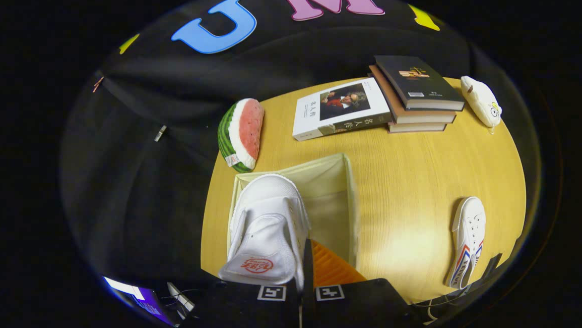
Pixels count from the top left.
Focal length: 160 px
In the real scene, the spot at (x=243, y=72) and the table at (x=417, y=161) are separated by 28.2 inches, point to point.
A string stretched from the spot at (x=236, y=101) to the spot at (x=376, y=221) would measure 31.2 inches.
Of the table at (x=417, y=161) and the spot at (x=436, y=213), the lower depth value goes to the spot at (x=436, y=213).
